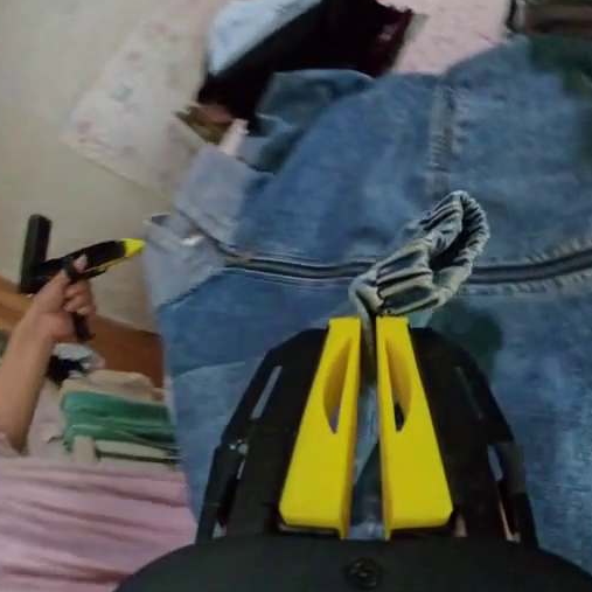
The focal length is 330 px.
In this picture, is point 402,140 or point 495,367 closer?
point 495,367

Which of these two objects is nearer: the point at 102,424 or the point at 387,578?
the point at 387,578

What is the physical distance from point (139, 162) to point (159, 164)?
0.122m

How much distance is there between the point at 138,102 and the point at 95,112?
0.257m

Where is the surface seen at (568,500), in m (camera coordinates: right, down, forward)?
(0.180, 0.139, 0.144)

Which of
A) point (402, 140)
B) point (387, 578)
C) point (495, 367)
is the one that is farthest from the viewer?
point (402, 140)

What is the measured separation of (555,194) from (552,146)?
5.9cm

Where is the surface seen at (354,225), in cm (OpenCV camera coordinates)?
(6.7, -8.3, 38.1)

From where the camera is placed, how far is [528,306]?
217mm

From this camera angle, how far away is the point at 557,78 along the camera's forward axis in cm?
24.3

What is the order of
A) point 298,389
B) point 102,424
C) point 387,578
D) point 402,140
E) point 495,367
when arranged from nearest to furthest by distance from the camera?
point 387,578 → point 298,389 → point 495,367 → point 402,140 → point 102,424

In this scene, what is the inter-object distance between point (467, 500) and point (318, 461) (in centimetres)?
3.4

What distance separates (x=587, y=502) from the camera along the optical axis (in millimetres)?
133

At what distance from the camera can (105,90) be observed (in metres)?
1.550

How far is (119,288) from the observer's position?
2078 millimetres

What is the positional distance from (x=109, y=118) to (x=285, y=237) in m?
1.860

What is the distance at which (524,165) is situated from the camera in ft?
0.827

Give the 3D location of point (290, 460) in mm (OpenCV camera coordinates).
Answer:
(-2, 37, 69)

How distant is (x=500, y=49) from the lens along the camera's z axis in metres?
0.296

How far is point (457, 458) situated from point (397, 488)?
0.016 m

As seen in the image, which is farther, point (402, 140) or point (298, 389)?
point (402, 140)

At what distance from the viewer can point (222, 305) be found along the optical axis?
1.580 ft

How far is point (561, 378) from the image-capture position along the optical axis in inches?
7.12
